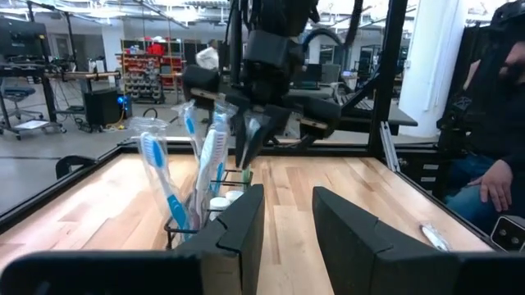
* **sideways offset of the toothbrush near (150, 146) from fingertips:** Left 106 mm.
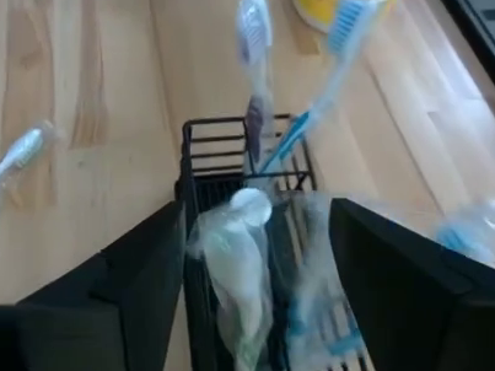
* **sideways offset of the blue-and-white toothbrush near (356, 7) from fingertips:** Right 47 mm.
